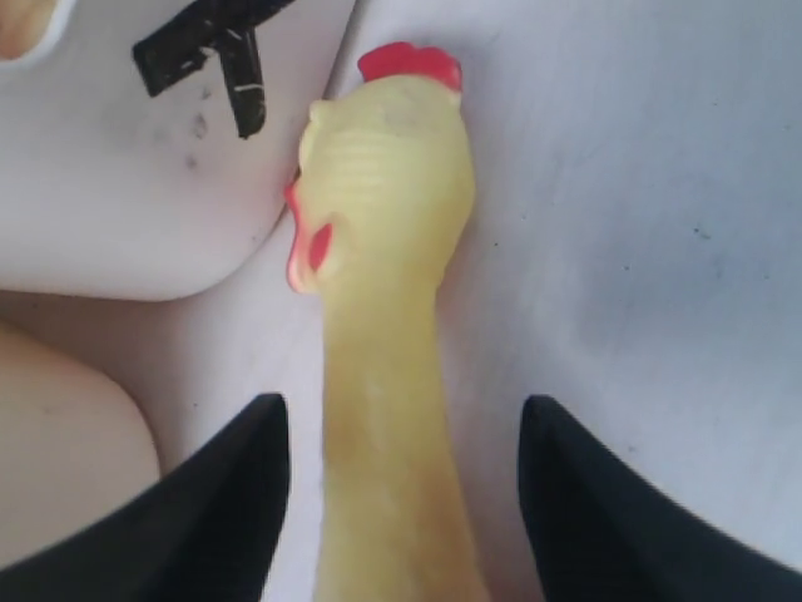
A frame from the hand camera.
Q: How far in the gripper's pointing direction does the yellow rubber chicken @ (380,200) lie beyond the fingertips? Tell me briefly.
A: Around 1.5 inches to go.
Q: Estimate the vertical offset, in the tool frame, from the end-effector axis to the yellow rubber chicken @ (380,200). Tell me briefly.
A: 1.5 inches up relative to the gripper axis.
